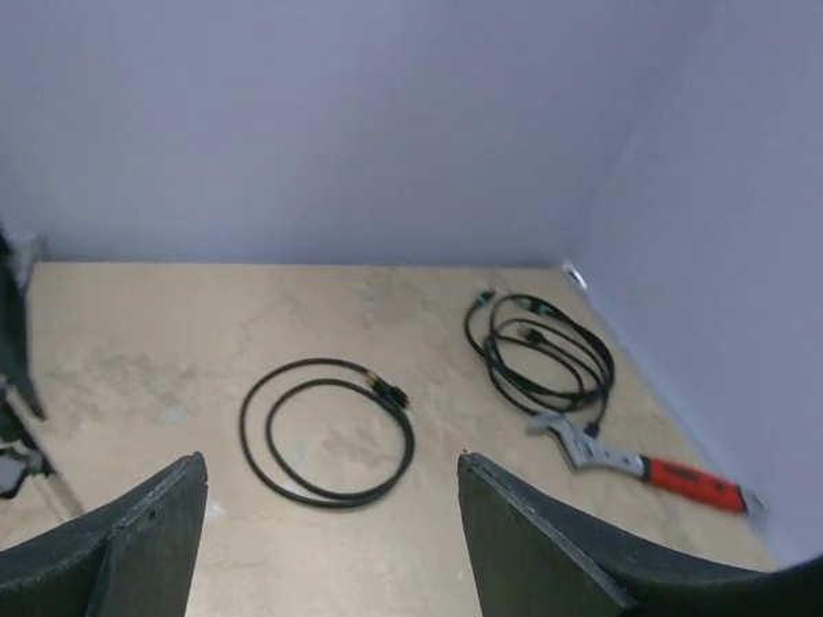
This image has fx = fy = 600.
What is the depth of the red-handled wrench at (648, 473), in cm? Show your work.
Physical size ≈ 23.1 cm
Edge pixels: (529, 426), (744, 512)
Apparent size = √((744 − 529)² + (512 − 426)²) = 232 px
Depth = focal length × physical size ÷ apparent size = 600 × 23.1 ÷ 232 = 59.7 cm
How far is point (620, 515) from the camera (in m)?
0.578
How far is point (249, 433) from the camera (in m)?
0.565
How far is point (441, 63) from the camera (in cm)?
65.8
